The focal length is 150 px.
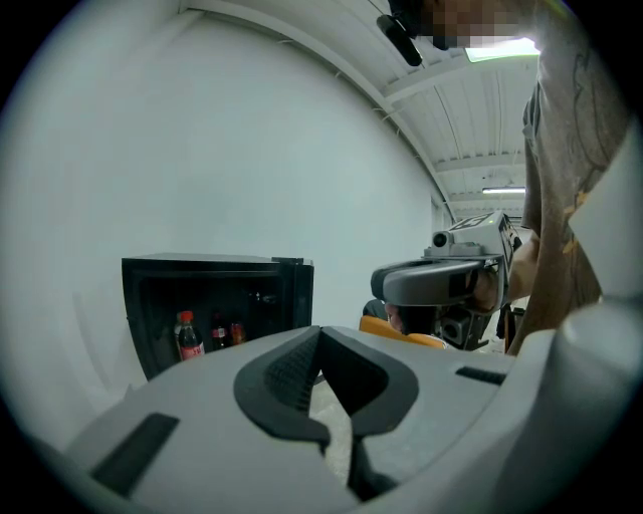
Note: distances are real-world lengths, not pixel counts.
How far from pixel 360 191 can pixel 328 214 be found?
16.61 inches

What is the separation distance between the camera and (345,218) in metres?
1.048

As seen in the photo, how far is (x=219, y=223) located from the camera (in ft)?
1.855

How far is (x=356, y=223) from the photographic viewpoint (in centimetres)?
112.7

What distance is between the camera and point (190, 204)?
18.77 inches

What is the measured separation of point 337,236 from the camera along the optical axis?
1.009m

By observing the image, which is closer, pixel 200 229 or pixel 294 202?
pixel 200 229

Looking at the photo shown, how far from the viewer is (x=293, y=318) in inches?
14.09

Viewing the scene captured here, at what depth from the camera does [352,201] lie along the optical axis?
1.088m

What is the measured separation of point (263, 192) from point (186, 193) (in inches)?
13.53

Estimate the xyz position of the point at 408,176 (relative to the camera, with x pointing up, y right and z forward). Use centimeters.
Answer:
(113.5, 122.2, 184.1)

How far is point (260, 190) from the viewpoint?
2.189 ft

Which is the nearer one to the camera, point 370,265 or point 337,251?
point 337,251

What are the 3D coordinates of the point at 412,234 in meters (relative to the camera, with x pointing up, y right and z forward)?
(0.303, 1.271, 1.948)

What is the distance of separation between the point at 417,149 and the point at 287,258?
279.6 centimetres

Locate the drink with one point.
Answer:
(188, 336)

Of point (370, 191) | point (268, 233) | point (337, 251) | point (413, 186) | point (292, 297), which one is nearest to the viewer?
point (292, 297)

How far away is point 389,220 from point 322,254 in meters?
0.950
